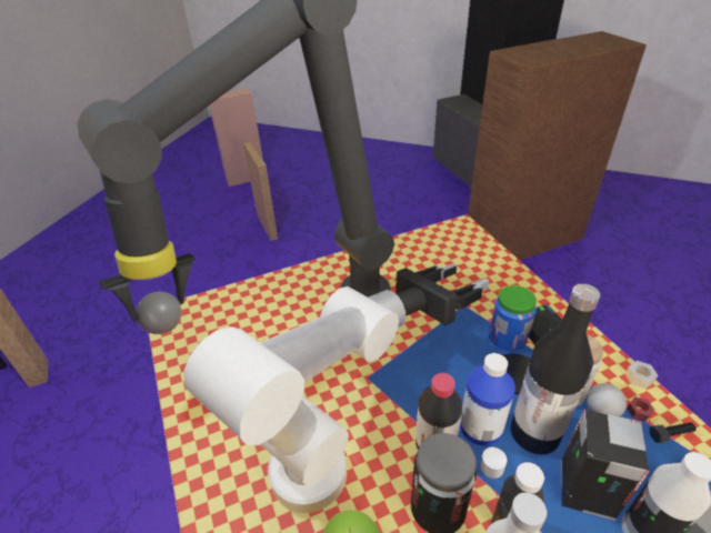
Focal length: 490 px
Please verify whether the lens is less than 0.3 meters from the box @ 603,464. Write 1 for yes and 0 for no.
0
What distance is the spot at pixel 624,251 from the camera at?
2.26 meters.
What depth would a depth sensor at the camera report for the jar @ 442,483?
0.58 meters.
For this image, determine the depth of the ball @ 607,400.
0.76 meters.
Distance from camera: which is greater, the bottle @ 556,376 or the spot at pixel 523,113?
The spot at pixel 523,113.
Of the spot at pixel 504,26 and the spot at pixel 370,312, which lies nearer to the camera?
The spot at pixel 370,312.
If I'm looking through this camera, how far away is the spot at pixel 537,260?
2.23 meters.
